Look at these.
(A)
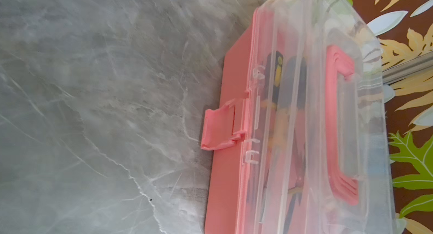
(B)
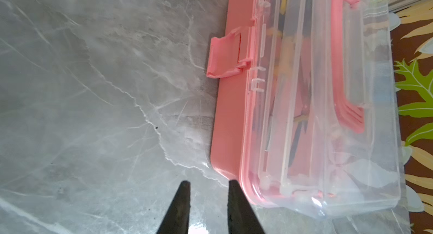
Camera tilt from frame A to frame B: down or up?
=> down
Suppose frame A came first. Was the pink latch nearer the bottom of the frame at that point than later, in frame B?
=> yes
